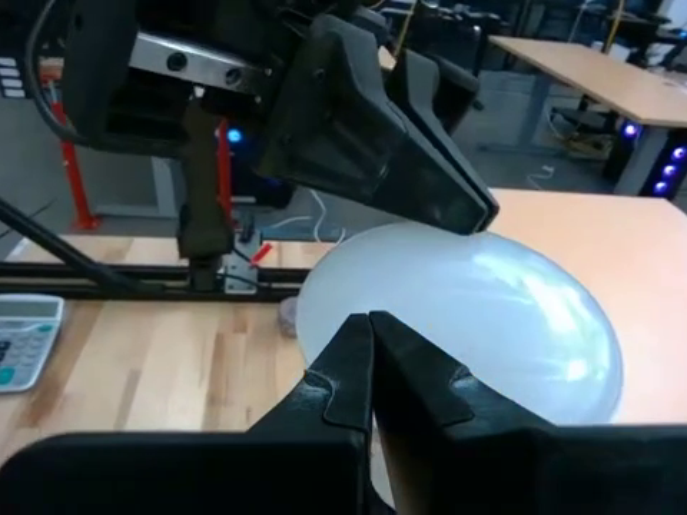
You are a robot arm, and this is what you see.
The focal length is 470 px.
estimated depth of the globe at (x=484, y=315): 0.13 m.
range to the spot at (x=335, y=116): 0.15 m.
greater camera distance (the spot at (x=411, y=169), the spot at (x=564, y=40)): The spot at (x=564, y=40).
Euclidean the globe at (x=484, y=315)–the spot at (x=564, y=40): 4.49 m.
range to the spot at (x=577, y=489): 0.04 m.
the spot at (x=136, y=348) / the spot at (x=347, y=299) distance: 0.62 m.
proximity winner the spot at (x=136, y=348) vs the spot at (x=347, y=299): The spot at (x=347, y=299).
